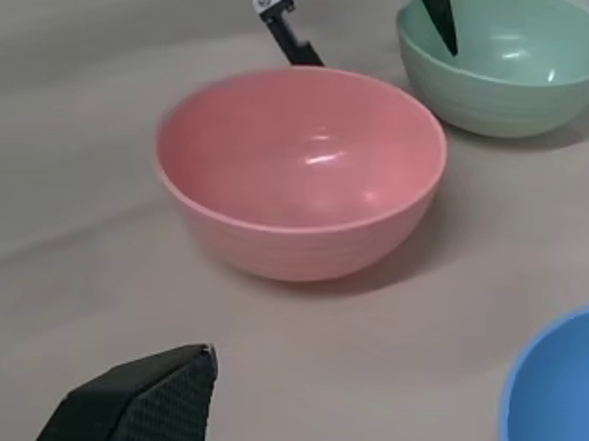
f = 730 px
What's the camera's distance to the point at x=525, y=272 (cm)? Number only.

33.6

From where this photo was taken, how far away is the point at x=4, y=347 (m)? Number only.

0.311

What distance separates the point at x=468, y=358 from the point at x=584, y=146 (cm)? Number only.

18.6

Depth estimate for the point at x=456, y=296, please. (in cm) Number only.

32.4

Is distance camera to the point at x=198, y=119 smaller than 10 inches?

No.

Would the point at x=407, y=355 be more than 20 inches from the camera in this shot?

No.

